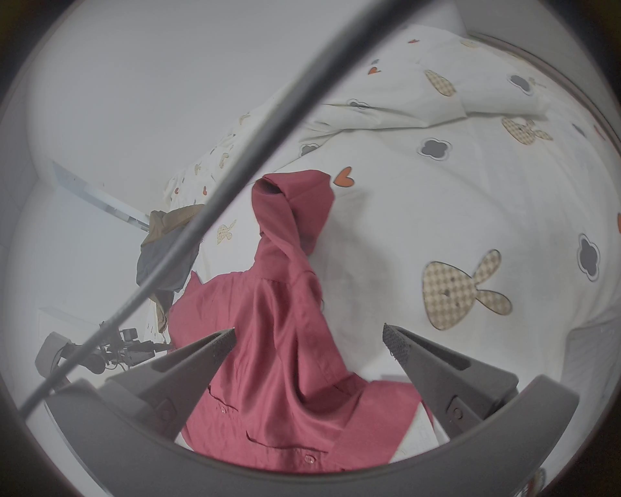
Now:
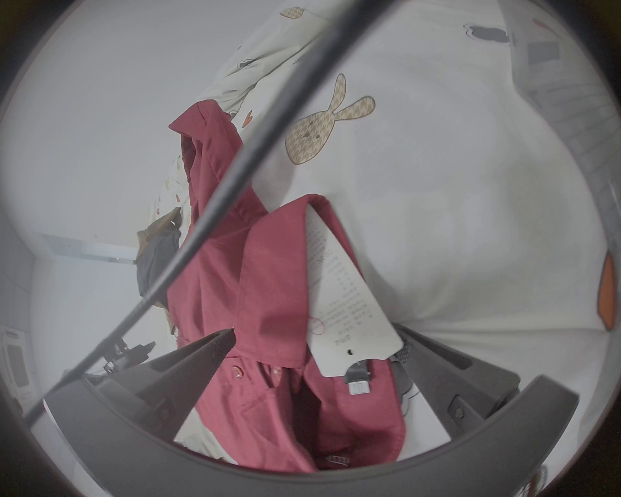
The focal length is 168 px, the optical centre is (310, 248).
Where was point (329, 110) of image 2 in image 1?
[473, 282]
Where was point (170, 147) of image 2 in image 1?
[212, 131]
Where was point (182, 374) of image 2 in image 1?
on the gripper
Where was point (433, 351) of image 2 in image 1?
on the gripper
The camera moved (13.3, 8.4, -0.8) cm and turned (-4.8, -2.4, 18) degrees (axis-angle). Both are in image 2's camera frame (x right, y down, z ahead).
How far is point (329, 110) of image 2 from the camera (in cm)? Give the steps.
Match in image 1: (473, 282)
Lens distortion: too large to triangulate
Depth by eye ≈ 11.0 cm
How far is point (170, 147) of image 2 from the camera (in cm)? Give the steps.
Match in image 1: (212, 131)
Lens distortion: too large to triangulate
Depth by eye ≈ 71.7 cm
